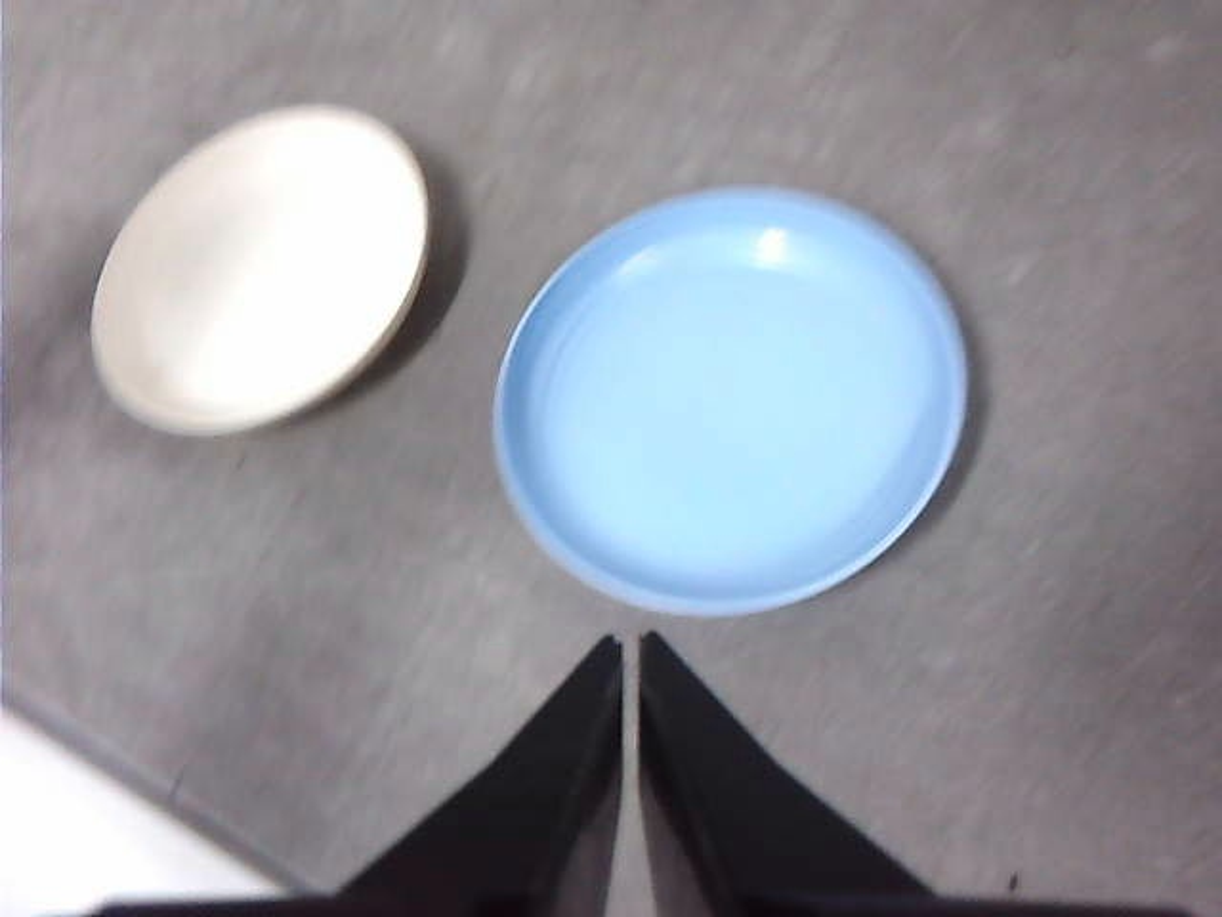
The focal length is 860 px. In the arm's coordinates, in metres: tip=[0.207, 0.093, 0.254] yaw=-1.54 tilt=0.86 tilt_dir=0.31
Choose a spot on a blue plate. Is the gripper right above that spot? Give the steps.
Blue plate: at (732, 390)
Spot straight below the gripper: (806, 793)
Offset right in the image ≈ -0.018 m
Offset up in the image ≈ 0.169 m
Image right, in the arm's axes = (cos(yaw), sin(yaw)) = (cos(-1.54), sin(-1.54)) = (0.031, -1.000)
Image up, in the arm's axes = (-sin(yaw), cos(yaw)) = (1.000, 0.031)
Move = offset right * image right + offset up * image up = -0.018 * (0.031, -1.000) + 0.169 * (1.000, 0.031) = (0.168, 0.023) m
Target = tip + move = (0.207, 0.093) + (0.168, 0.023) = (0.375, 0.116) m
Distance to move = sqrt(0.168^2 + 0.023^2) = 0.170 m
Lined up (within 0.02 m)? 0.170 >= 0.02, so no
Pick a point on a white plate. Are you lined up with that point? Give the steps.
White plate: at (264, 268)
Spot straight below the gripper: (806, 793)
Offset right in the image ≈ -0.276 m
Offset up in the image ≈ 0.275 m
Image right, in the arm's axes = (cos(yaw), sin(yaw)) = (cos(-1.54), sin(-1.54)) = (0.031, -1.000)
Image up, in the arm's axes = (-sin(yaw), cos(yaw)) = (1.000, 0.031)
Move = offset right * image right + offset up * image up = -0.276 * (0.031, -1.000) + 0.275 * (1.000, 0.031) = (0.266, 0.285) m
Target = tip + move = (0.207, 0.093) + (0.266, 0.285) = (0.473, 0.378) m
Distance to move = sqrt(0.266^2 + 0.285^2) = 0.390 m
Lined up (within 0.02 m)? 0.390 >= 0.02, so no
